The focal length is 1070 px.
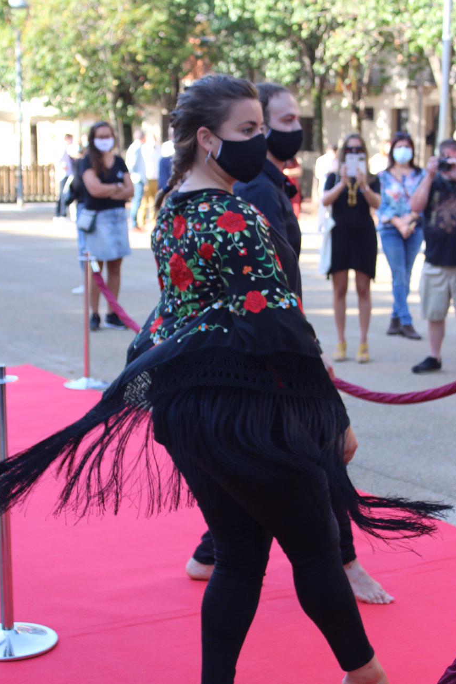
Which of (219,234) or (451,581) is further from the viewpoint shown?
(451,581)

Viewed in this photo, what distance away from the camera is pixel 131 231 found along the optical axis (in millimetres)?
21775

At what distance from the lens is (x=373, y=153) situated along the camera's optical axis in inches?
1690

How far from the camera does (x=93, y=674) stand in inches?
134

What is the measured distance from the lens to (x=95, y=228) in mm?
9884

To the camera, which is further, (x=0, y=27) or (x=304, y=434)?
(x=0, y=27)

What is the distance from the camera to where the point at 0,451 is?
11.6ft

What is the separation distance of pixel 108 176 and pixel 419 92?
30003mm

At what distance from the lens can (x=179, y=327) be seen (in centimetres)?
279

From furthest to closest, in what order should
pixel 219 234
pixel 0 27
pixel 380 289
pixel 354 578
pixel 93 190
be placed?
pixel 0 27
pixel 380 289
pixel 93 190
pixel 354 578
pixel 219 234

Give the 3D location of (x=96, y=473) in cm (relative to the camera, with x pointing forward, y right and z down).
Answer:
(300, -37, 37)

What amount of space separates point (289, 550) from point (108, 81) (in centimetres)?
3310

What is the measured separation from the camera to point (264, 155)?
9.72 ft

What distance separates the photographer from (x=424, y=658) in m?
3.53

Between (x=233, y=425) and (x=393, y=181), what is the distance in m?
7.63

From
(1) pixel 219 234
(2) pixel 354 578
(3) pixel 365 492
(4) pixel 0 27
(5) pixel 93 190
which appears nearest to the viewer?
(1) pixel 219 234

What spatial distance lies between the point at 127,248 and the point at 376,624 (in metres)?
6.70

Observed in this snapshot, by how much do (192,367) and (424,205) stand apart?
19.5 feet

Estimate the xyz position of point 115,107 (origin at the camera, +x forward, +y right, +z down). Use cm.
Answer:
(3529, -369, -773)

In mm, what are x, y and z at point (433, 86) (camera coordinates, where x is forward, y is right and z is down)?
(38978, 7440, -9282)

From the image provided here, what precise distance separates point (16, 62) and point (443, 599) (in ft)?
95.9

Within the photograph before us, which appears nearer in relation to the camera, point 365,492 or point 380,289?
point 365,492

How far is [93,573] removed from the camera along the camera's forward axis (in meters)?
4.29
